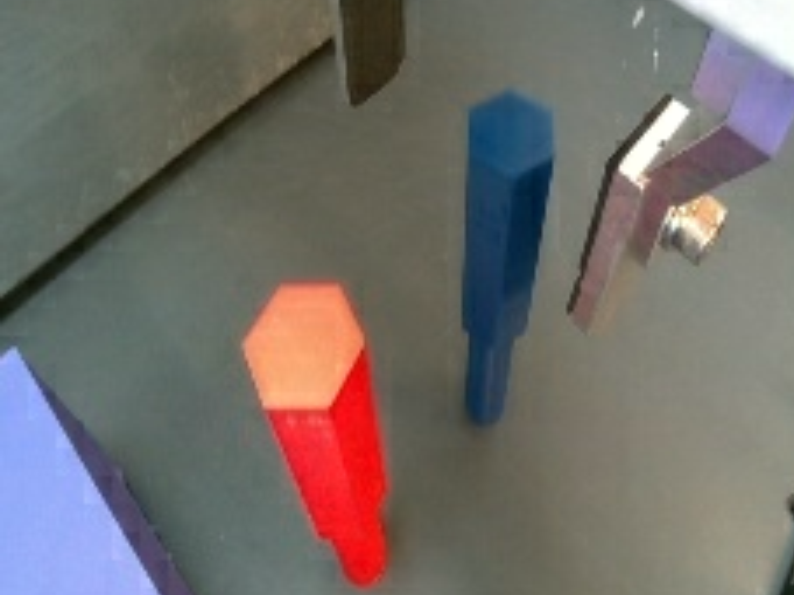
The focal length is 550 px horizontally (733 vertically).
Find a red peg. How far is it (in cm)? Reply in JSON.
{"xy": [306, 355], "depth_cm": 9.9}
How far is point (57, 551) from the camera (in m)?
0.129
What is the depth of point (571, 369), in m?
0.213
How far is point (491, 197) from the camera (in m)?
0.128
